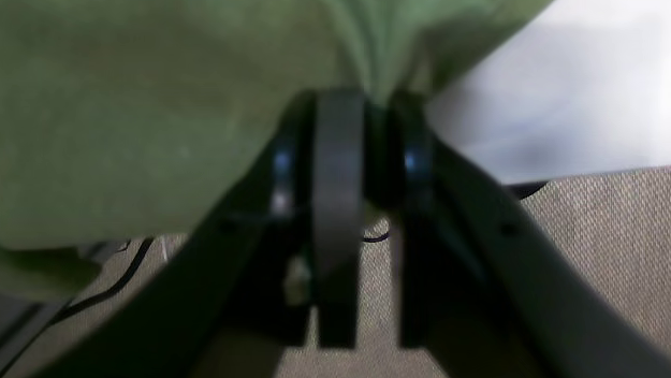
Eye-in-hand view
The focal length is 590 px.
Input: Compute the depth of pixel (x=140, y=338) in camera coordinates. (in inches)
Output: 2.6 in
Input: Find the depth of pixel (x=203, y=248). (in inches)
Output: 3.1 in
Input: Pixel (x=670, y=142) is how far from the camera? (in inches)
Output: 4.4 in
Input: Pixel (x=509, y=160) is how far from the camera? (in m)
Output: 0.122 m
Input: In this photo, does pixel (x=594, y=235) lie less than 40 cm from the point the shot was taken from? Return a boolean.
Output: false
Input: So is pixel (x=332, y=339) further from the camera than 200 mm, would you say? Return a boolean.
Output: false
